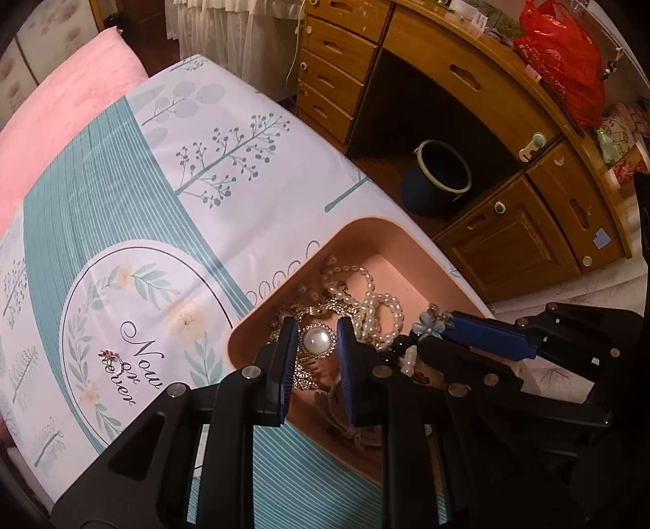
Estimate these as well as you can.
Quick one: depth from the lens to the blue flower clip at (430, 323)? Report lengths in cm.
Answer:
12.7
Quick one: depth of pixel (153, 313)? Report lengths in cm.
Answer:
15.8
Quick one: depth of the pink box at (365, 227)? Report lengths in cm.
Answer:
16.0
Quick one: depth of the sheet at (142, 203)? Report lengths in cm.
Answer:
18.2
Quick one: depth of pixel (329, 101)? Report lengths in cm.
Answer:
83.1
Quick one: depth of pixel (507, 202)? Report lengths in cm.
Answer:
52.6
